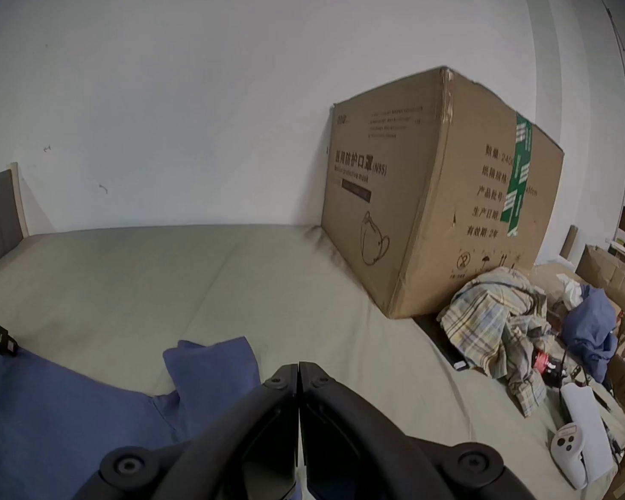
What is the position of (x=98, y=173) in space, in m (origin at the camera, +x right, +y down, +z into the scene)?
(-0.910, -0.340, 0.736)

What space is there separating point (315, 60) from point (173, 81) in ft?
1.757

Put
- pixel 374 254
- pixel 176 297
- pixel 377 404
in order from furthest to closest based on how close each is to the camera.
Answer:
pixel 374 254 > pixel 176 297 > pixel 377 404

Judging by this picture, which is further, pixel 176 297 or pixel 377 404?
pixel 176 297

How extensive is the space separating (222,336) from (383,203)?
0.416 m

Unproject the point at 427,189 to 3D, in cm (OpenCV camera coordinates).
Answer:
(19.3, -10.2, 37.1)

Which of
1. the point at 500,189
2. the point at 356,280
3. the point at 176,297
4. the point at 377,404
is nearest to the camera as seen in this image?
the point at 377,404

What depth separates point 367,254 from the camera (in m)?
0.583

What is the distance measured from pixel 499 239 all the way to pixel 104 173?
1.347 meters

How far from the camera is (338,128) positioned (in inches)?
29.64

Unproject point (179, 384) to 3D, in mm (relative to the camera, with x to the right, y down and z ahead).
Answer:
(-175, 177, 256)

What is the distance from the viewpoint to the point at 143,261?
555 mm

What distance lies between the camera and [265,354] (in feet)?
1.169

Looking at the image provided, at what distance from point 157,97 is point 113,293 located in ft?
2.437

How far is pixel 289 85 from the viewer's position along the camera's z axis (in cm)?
76.1

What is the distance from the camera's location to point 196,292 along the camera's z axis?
0.473m

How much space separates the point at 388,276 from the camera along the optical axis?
487 millimetres

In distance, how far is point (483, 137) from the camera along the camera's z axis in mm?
329

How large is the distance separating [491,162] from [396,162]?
7.50 inches

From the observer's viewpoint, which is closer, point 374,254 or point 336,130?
point 374,254

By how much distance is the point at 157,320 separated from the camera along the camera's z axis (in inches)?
14.80

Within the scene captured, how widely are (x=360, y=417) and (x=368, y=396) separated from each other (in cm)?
29.2

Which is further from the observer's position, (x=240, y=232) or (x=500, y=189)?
(x=240, y=232)
